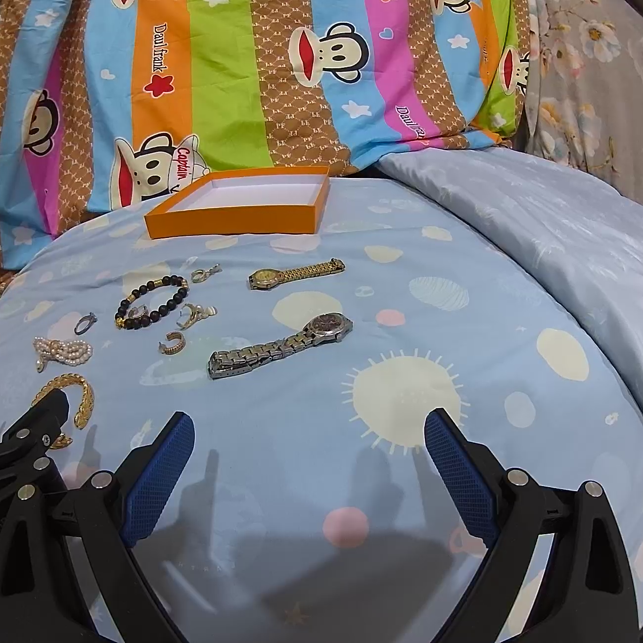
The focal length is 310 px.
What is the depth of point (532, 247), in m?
0.24
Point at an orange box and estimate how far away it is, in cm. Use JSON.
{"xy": [235, 215], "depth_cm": 30.3}
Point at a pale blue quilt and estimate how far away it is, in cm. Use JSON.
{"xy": [556, 223], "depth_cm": 28.8}
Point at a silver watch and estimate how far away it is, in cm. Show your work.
Location: (282, 344)
Endpoints: (207, 369), (351, 321)
Span in the image = sqrt((351 - 207)^2 + (369 - 321)^2) = 152 px
Real span ≈ 9.4 cm
Distance = focal length * real span / span in the image = 310 * 9.4 / 152 = 19.2 cm
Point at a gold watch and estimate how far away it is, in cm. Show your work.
Location: (297, 273)
Endpoints: (248, 282), (344, 267)
Span in the image = sqrt((344 - 248)^2 + (282 - 267)^2) = 97 px
Real span ≈ 8.0 cm
Distance = focal length * real span / span in the image = 310 * 8.0 / 97 = 25.6 cm
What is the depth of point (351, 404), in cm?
15.7
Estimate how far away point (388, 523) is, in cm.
11.1
